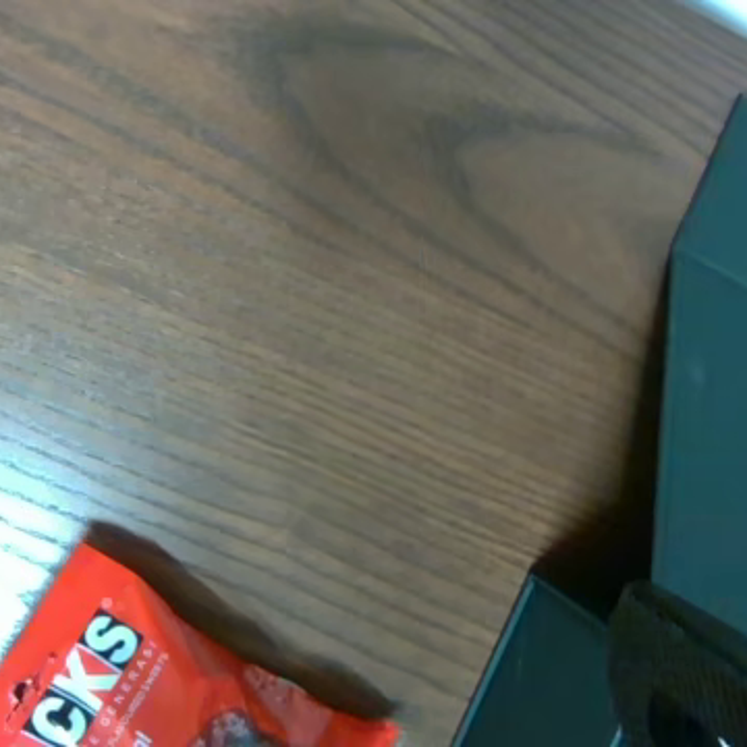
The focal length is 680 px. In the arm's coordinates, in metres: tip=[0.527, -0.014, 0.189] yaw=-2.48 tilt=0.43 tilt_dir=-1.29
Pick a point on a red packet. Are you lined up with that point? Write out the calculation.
Red packet: pixel (113, 677)
Where the gripper would land: (211, 425)
Error right in the image ≈ -0.039 m
Error up in the image ≈ -0.095 m
Image right, in the arm's axes = (cos(yaw), sin(yaw)) = (cos(-2.48), sin(-2.48)) = (-0.789, -0.614)
Image up, in the arm's axes = (-sin(yaw), cos(yaw)) = (0.614, -0.789)
Move = error right * image right + error up * image up = -0.039 * (-0.789, -0.614) + (-0.095) * (0.614, -0.789) = (-0.028, 0.099) m
Target = tip + move = (0.527, -0.014) + (-0.028, 0.099) = (0.499, 0.085) m
Distance to move = sqrt((-0.028)^2 + 0.099^2) = 0.103 m
Lined up (within 0.02 m)? 0.103 >= 0.02, so no
